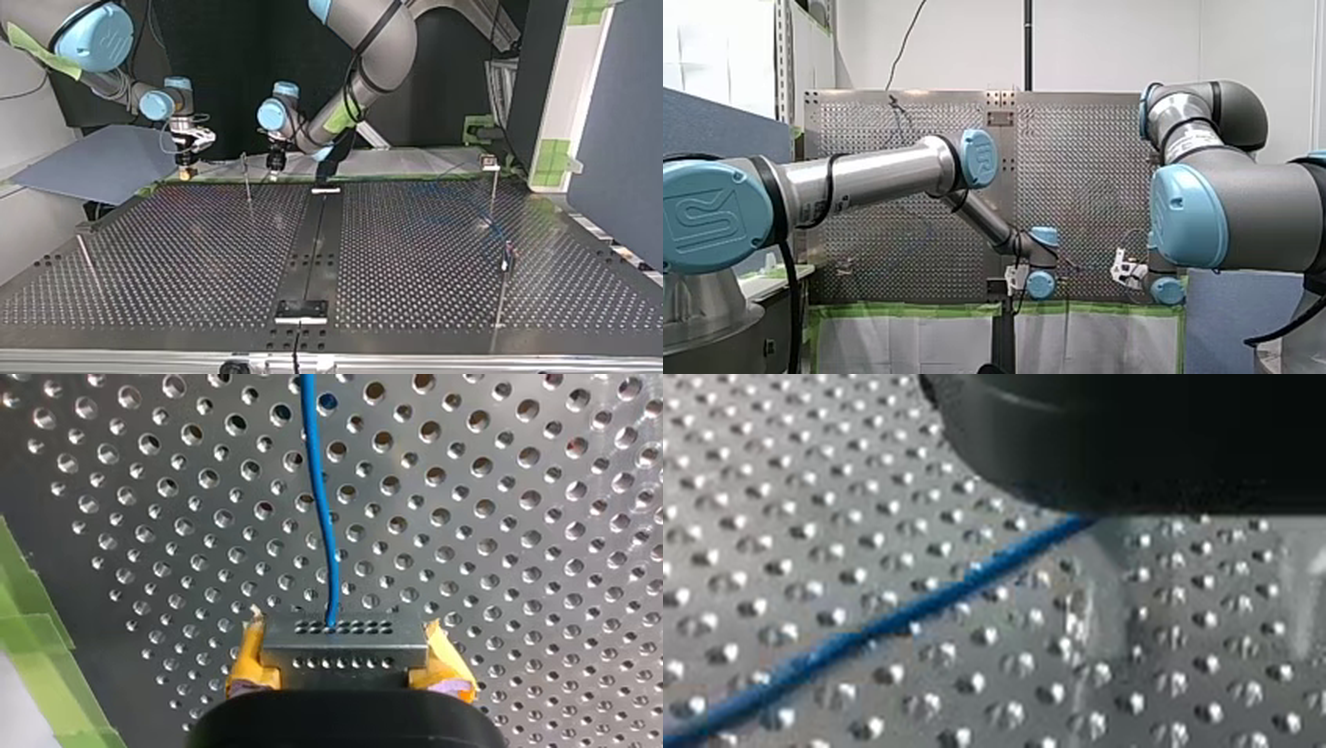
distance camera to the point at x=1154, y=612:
27cm
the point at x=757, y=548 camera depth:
30cm
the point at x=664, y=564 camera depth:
28cm
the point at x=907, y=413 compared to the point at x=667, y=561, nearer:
the point at x=667, y=561
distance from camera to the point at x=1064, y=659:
25cm
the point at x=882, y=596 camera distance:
28cm
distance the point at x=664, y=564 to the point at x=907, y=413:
12cm
